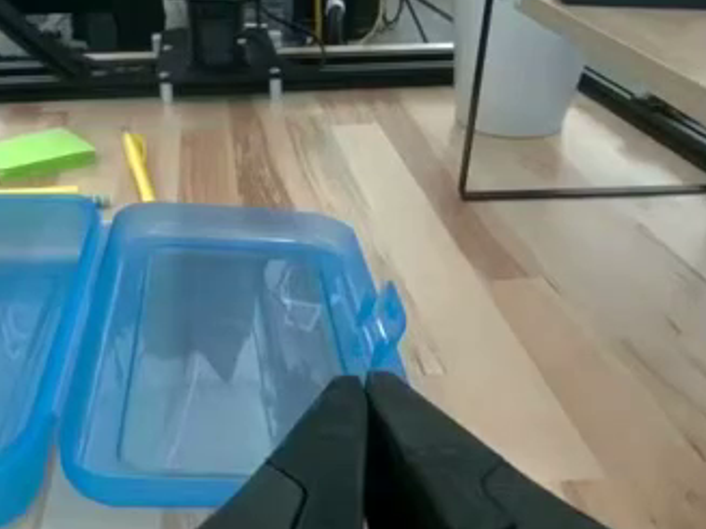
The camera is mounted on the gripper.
1. What is the depth value of pixel (124,322)?
It's about 349 mm away.
2. Depth estimate for pixel (592,355), please.
About 355 mm from the camera.
3. Which is the far one, pixel (592,199) or pixel (506,523)?
Pixel (592,199).
4. Tell me which of pixel (493,182) and pixel (495,357) is more distant from the lens.
pixel (493,182)
5. What depth would a depth sensor at the camera report for pixel (238,173)?
Its depth is about 531 mm.
6. Distance of pixel (124,322) relative to pixel (495,357)?
It's about 186 mm.
